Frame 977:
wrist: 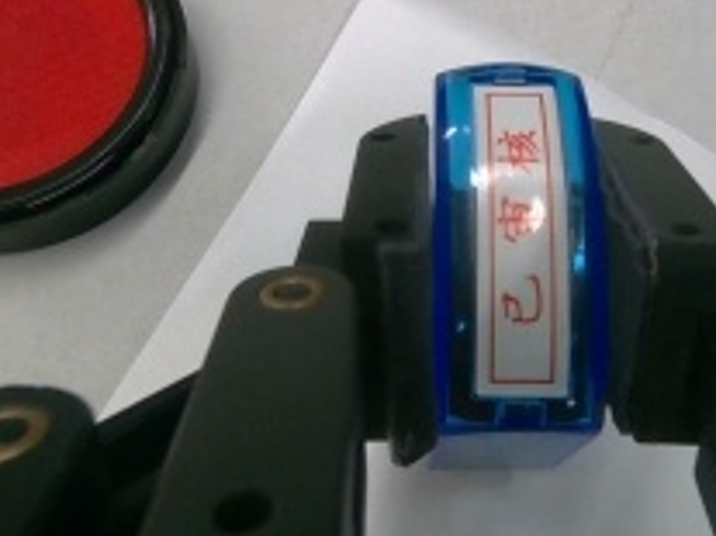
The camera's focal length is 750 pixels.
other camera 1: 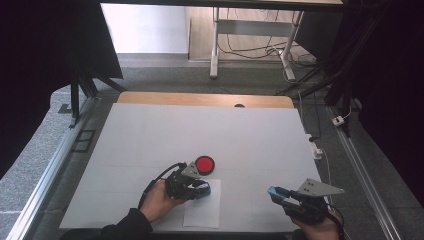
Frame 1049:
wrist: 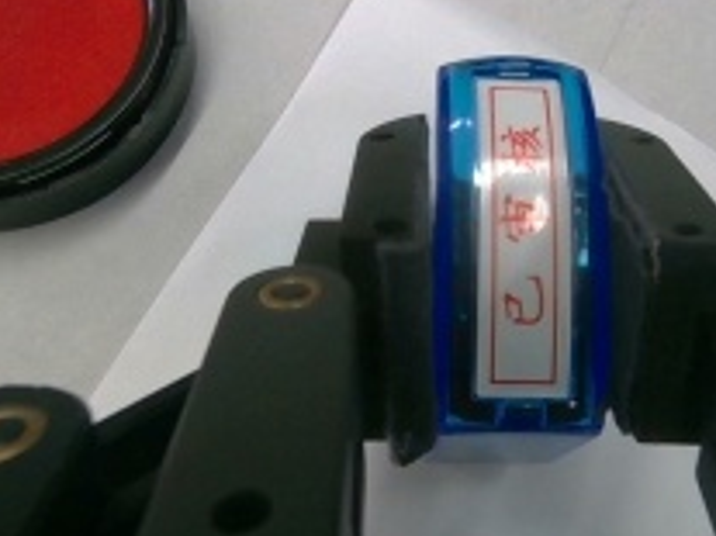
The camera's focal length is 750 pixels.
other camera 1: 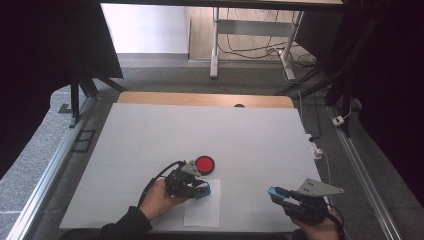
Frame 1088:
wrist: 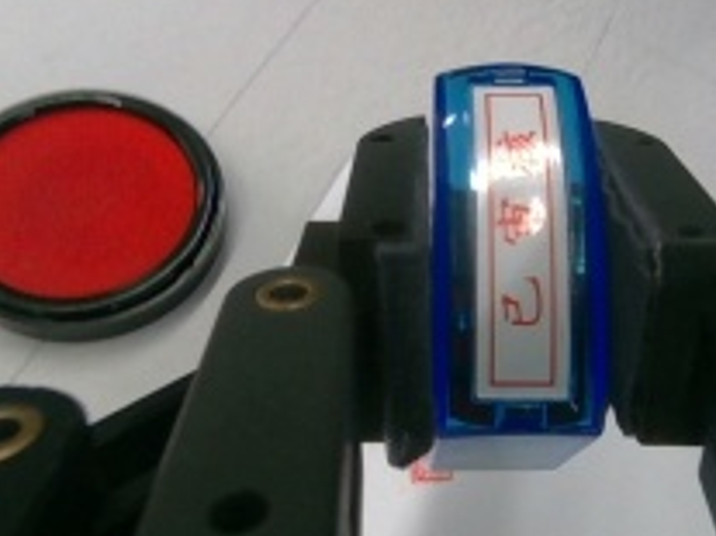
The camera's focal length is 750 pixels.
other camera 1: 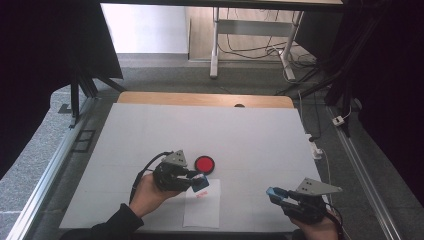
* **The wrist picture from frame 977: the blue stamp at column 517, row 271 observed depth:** 9 cm
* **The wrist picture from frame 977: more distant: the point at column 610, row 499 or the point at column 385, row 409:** the point at column 610, row 499
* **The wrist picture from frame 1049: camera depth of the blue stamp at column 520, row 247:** 9 cm
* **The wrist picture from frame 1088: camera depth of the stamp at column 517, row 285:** 9 cm
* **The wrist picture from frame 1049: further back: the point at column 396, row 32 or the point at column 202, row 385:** the point at column 396, row 32
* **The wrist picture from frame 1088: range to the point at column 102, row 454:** 7 cm
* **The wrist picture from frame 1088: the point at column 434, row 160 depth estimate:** 10 cm
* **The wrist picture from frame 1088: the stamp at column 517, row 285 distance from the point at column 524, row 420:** 2 cm
